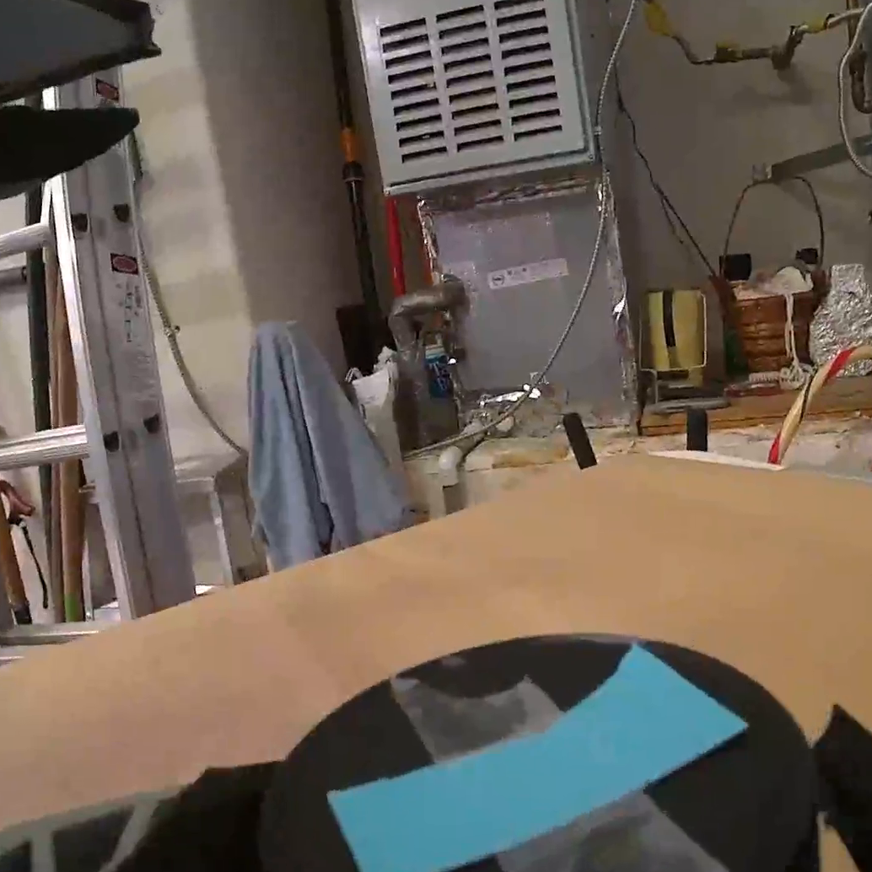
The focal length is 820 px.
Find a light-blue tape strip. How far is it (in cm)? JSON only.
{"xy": [430, 820], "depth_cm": 9.9}
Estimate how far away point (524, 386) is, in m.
1.591
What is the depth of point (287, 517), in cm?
118.2
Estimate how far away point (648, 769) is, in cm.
10.3
